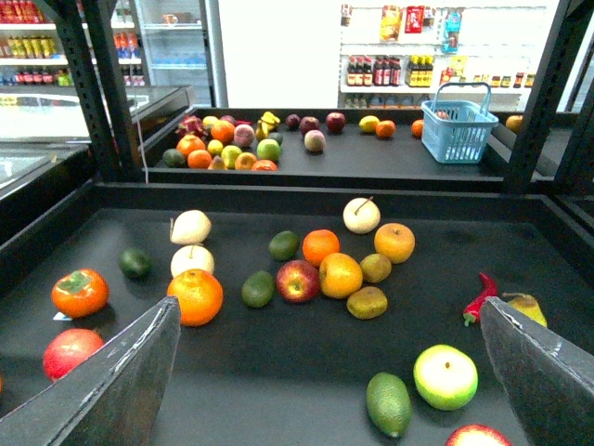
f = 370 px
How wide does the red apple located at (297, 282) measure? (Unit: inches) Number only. 3.2
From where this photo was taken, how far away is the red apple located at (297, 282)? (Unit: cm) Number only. 68.9
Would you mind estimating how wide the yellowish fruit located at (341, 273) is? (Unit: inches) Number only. 3.2
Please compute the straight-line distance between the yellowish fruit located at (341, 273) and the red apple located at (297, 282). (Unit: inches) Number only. 3.2
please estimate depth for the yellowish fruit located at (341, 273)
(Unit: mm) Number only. 686
